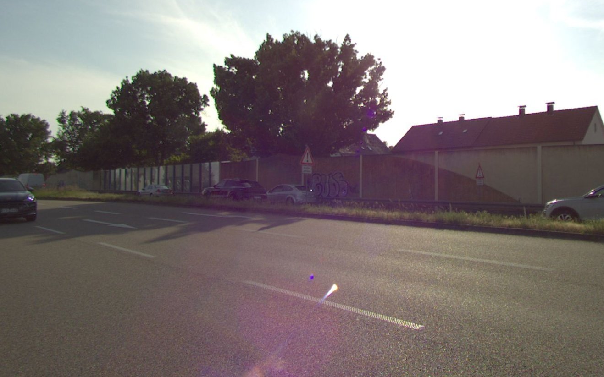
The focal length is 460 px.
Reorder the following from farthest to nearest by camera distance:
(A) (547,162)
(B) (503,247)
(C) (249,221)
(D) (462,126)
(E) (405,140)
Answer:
(E) (405,140)
(D) (462,126)
(A) (547,162)
(C) (249,221)
(B) (503,247)

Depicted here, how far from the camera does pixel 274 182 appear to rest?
3813cm

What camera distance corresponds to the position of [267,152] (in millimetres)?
42096

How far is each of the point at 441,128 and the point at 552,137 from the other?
14.6 m

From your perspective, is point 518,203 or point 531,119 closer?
point 518,203

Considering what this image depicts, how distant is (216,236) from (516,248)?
292 inches

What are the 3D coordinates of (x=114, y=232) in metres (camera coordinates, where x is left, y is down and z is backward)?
(5.57, 1.25, -14.36)

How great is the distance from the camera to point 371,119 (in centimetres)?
4111

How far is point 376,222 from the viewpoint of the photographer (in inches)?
576

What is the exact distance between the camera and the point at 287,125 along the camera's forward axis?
38145mm

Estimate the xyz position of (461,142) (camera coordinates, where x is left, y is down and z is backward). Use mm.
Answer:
(-17683, -4927, -49230)

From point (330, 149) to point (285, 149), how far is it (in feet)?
15.1

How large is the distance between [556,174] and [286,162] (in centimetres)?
2078

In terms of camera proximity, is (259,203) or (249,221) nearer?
(249,221)

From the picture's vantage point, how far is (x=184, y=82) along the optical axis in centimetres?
6935

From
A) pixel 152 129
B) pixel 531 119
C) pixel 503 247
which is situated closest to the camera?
pixel 503 247

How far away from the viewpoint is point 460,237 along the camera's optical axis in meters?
11.2

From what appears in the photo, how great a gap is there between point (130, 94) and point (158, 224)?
170ft

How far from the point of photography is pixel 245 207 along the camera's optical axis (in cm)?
2058

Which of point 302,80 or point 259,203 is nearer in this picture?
point 259,203

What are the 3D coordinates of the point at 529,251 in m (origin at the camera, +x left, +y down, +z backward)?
(-4.57, 1.23, -8.85)

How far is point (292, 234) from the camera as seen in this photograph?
500 inches

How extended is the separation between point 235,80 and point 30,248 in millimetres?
30843
